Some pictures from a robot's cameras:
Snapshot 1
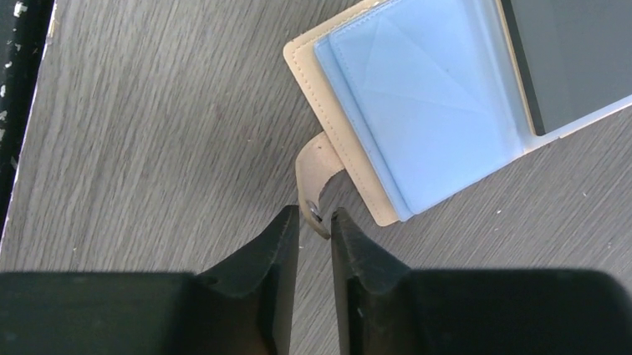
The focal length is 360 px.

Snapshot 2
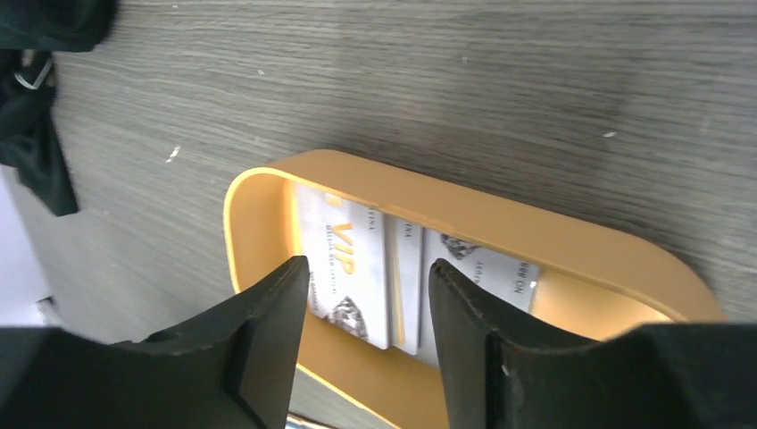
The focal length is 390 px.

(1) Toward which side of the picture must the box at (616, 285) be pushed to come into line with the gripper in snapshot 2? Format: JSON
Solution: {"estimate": "left"}
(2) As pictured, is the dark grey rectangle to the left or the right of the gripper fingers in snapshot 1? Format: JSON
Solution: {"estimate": "right"}
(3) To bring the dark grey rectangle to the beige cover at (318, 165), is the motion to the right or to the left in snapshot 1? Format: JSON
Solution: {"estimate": "left"}
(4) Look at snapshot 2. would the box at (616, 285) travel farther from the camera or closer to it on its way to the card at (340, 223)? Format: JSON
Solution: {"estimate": "farther"}
